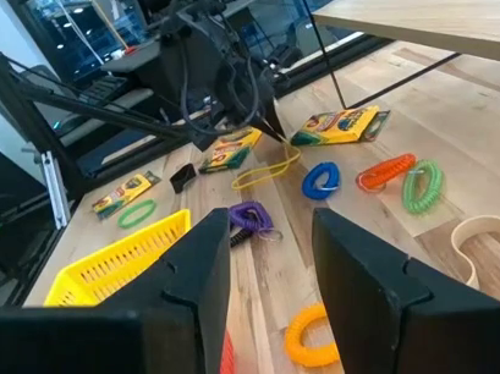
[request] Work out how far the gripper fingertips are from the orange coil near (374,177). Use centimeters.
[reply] Roughly 30 cm
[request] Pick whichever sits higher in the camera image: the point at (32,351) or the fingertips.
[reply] The fingertips
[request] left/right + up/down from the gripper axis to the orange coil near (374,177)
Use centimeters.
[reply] 12 cm to the right, 10 cm down
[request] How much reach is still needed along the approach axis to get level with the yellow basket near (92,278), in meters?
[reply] Roughly 0.24 m
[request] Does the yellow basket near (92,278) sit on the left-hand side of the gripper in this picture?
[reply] Yes
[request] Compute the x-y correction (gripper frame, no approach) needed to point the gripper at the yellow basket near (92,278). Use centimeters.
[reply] 17 cm to the left, 20 cm down
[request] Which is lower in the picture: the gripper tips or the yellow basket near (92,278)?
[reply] The yellow basket near (92,278)
